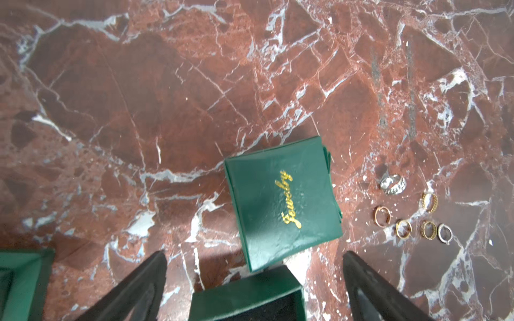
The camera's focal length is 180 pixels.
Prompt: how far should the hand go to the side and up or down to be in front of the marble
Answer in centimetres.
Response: left: 9.1 / up: 6.9

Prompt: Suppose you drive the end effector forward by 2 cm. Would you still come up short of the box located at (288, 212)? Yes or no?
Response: yes

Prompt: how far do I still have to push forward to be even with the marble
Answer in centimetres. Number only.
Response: 9.2

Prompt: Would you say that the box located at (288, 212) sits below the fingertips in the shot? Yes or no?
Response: no

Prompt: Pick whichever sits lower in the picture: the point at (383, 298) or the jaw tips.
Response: the point at (383, 298)

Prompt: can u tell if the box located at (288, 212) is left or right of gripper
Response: right

